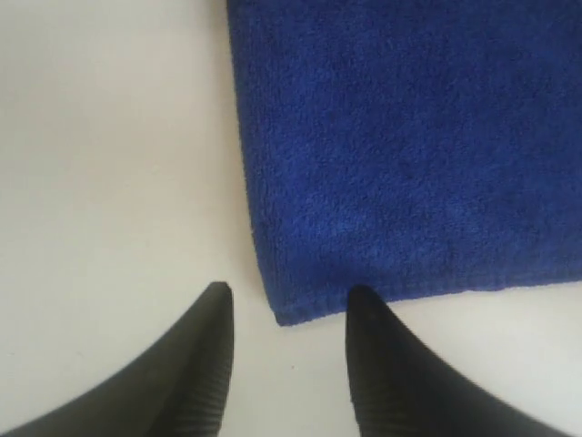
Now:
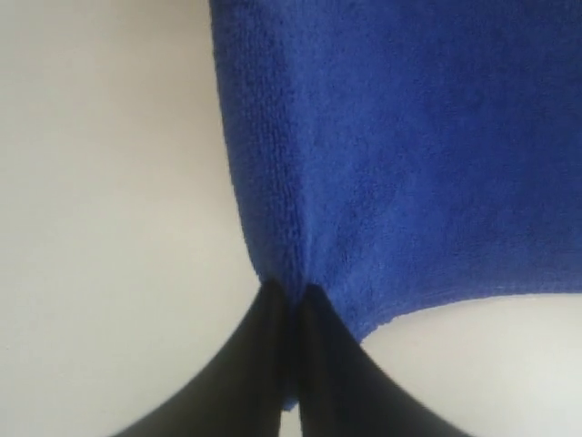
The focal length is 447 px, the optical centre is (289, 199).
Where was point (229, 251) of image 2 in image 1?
[16, 255]
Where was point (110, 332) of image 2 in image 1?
out of view
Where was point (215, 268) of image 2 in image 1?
out of view
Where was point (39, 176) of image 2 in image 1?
out of view
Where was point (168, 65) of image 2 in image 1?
out of view
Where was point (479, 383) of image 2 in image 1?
hidden
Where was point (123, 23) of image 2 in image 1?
out of view
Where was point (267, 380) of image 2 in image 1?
on the gripper
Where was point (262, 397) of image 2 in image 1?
on the gripper
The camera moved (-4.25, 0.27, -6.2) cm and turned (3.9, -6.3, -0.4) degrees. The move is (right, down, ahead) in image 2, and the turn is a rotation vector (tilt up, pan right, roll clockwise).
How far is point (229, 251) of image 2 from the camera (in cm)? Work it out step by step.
Match in image 1: (16, 255)
Lens distortion: small
Without the rotation = (16, 255) rotated by (-3.9, 6.3, 0.4) degrees = (77, 280)
Parallax in x = 77 - 229 = -152 px
Pixels from centre = 77 - 289 = -212 px
Depth = (focal length * move right - pixels from centre * move ahead) / parallax = (447 * (-4.25) - (-212) * (-6.2)) / (-152) = (-1899.75 - 1314.4) / (-152) = -3214.15 / (-152) = 21.1 cm
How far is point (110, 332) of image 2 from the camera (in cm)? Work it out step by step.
Match in image 1: out of view, so can't triangulate
Estimated depth: about 21.5 cm
